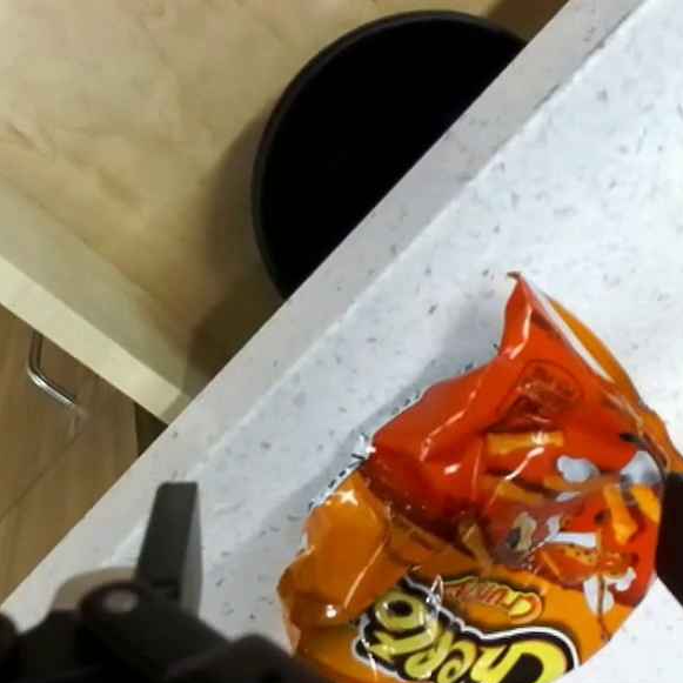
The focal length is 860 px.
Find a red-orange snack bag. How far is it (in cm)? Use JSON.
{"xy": [468, 577], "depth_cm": 22.6}
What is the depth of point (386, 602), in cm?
23.3
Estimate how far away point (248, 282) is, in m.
0.368
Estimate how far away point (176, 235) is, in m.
0.357
